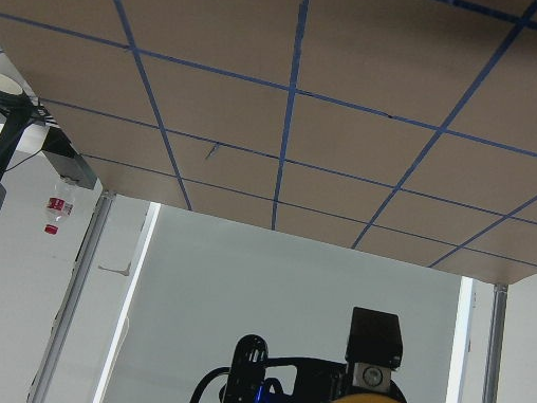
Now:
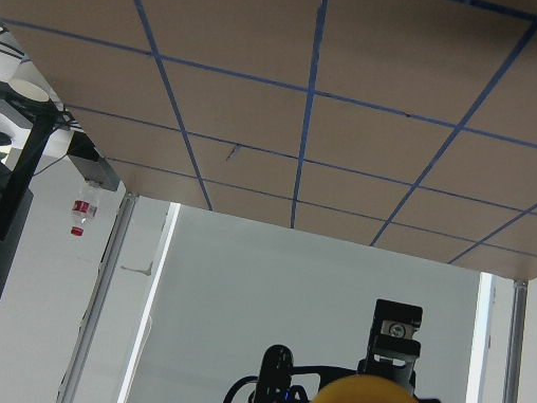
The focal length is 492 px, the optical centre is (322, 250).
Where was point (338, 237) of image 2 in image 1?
[320, 239]
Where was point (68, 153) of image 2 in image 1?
[42, 149]
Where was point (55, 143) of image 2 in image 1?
[29, 138]
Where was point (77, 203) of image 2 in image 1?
[52, 200]
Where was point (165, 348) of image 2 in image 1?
[142, 350]
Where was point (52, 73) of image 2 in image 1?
[25, 65]
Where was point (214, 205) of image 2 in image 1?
[193, 205]
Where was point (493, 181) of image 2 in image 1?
[474, 185]
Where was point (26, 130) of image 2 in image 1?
[0, 124]
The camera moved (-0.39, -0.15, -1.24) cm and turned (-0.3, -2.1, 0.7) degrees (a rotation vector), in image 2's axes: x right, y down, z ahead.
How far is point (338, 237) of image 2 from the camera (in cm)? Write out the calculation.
Same point in image 1: (320, 239)
Lens distortion: small
With the camera's turn undone = (320, 239) rotated by (0.3, 2.1, -0.7) degrees = (338, 236)
Disparity in y = 236 - 237 = -1 px, too small to triangulate
Depth by eye ≈ 143.1 cm
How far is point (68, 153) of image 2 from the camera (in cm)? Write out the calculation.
Same point in image 1: (42, 149)
Lens distortion: small
With the camera's turn undone = (42, 149) rotated by (0.3, 2.1, -0.7) degrees = (64, 152)
Disparity in x = 64 - 68 = -4 px, too small to triangulate
Depth by eye ≈ 124.4 cm
